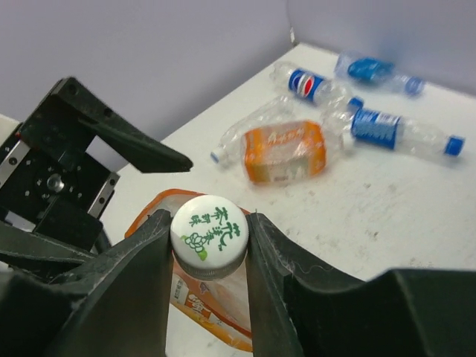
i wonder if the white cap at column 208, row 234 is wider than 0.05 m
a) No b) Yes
a
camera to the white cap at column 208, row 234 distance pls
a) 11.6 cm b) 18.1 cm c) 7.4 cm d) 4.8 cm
a
